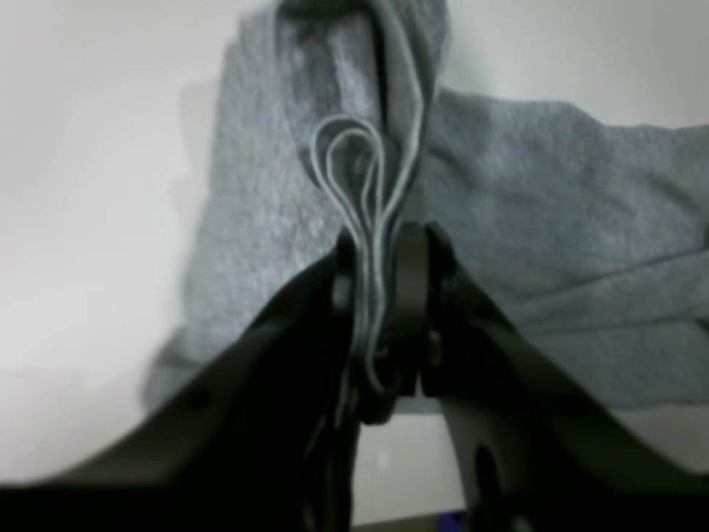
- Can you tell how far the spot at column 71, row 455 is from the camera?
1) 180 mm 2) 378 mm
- 1
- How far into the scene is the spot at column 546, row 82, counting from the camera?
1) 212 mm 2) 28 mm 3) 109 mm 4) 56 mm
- 1
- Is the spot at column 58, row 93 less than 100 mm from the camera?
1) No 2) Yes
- 1
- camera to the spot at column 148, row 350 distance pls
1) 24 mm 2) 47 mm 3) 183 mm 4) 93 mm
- 3
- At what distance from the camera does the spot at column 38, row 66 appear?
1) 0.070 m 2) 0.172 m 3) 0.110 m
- 2
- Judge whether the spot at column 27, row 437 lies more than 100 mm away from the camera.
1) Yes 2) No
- 1
